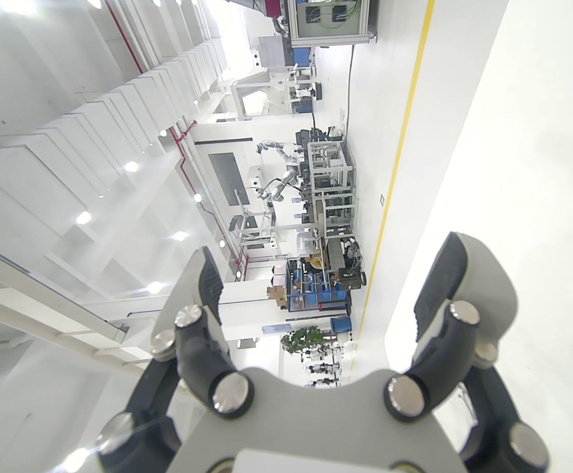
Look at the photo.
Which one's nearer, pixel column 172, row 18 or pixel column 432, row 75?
pixel column 432, row 75

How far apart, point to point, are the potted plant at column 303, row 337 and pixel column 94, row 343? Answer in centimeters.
~445 centimetres

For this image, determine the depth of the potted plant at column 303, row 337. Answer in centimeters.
~574 centimetres

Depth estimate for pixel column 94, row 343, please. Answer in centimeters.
~560 centimetres

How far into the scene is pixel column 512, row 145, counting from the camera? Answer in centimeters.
~21 centimetres

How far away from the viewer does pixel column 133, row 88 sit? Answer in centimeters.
~450 centimetres

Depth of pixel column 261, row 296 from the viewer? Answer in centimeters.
~626 centimetres

